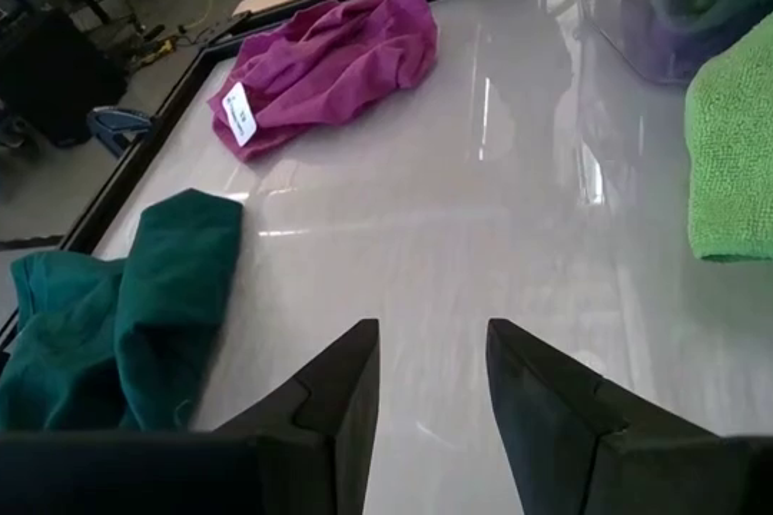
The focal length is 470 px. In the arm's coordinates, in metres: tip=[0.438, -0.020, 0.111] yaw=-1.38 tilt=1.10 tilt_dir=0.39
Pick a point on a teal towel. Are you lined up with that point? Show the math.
Teal towel: pixel (122, 316)
Where the gripper would land if lowered straight down: (521, 480)
Offset right in the picture ≈ -0.192 m
Offset up in the picture ≈ 0.084 m
Picture right, in the arm's axes = (cos(yaw), sin(yaw)) = (cos(-1.38), sin(-1.38)) = (0.190, -0.982)
Picture up, in the arm's axes = (-sin(yaw), cos(yaw)) = (0.982, 0.190)
Move = offset right · picture right + offset up · picture up = -0.192 · (0.190, -0.982) + 0.084 · (0.982, 0.190) = (0.046, 0.205) m
Target = tip + move = (0.438, -0.020) + (0.046, 0.205) = (0.484, 0.185) m
Distance to move = √(0.046² + 0.205²) = 0.210 m
Lined up (within 0.02 m)? 0.210 ≥ 0.02, so no
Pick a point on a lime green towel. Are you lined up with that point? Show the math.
Lime green towel: pixel (767, 97)
Where the gripper would land if lowered straight down: (521, 480)
Offset right in the picture ≈ 0.133 m
Offset up in the picture ≈ 0.121 m
Picture right, in the arm's axes = (cos(yaw), sin(yaw)) = (cos(-1.38), sin(-1.38)) = (0.190, -0.982)
Picture up, in the arm's axes = (-sin(yaw), cos(yaw)) = (0.982, 0.190)
Move = offset right · picture right + offset up · picture up = 0.133 · (0.190, -0.982) + 0.121 · (0.982, 0.190) = (0.144, -0.108) m
Target = tip + move = (0.438, -0.020) + (0.144, -0.108) = (0.582, -0.128) m
Distance to move = √(0.144² + (-0.108)²) = 0.180 m
Lined up (within 0.02 m)? 0.180 ≥ 0.02, so no
